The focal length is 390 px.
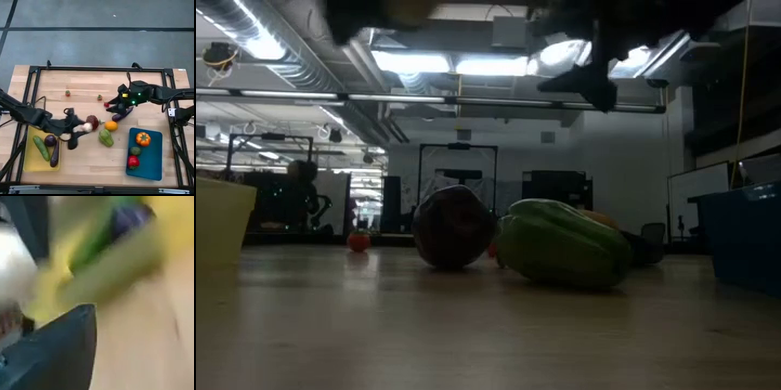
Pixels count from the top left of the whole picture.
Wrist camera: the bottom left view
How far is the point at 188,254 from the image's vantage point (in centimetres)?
44.3

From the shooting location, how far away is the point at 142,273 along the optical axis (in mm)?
478

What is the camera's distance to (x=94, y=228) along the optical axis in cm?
52.4

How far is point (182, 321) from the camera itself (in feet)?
1.327

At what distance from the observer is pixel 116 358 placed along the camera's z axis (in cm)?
45.2

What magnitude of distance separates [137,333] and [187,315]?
0.069m

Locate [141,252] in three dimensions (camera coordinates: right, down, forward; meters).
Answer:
(0.054, -0.048, 0.454)

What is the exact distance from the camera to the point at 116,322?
480 mm

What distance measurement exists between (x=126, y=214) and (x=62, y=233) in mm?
186

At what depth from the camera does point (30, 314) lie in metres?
0.515

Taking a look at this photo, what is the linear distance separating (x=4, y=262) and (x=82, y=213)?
0.408 meters

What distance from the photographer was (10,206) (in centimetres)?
22.4

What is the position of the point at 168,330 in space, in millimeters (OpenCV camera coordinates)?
(77, 40, 413)
